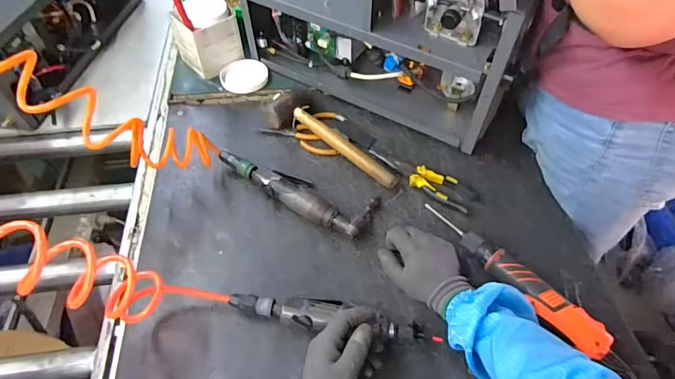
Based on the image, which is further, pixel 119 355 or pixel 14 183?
pixel 14 183

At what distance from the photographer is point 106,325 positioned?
0.582 metres

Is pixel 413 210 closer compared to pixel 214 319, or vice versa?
pixel 214 319

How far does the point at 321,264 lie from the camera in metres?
0.640

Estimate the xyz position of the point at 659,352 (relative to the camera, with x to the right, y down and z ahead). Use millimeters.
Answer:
(833, 421, 1049)

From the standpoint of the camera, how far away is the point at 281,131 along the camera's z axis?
2.567 ft

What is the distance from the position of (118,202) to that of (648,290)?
1.374 metres

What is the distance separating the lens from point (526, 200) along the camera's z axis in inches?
27.39

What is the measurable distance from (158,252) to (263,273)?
0.169 meters

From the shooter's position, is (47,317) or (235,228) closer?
(235,228)

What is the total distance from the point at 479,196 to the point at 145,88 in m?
0.735

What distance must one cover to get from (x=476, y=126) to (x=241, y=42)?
52.3cm

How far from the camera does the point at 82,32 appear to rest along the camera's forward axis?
927mm

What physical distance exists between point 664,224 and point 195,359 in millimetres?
1337

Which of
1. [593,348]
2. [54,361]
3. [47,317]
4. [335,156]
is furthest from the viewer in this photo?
[47,317]

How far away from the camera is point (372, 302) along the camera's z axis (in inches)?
23.41

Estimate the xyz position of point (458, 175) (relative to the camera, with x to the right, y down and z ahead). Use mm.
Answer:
(216, -25, 725)

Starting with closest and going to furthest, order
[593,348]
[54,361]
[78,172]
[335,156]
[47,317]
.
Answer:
[593,348]
[54,361]
[335,156]
[47,317]
[78,172]

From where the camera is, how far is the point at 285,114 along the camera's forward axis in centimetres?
77.0

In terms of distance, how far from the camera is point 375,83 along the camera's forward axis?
0.859m

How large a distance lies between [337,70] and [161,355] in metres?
0.585

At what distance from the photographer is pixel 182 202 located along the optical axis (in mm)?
707

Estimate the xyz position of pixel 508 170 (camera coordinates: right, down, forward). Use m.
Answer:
(0.312, -0.035, 0.741)
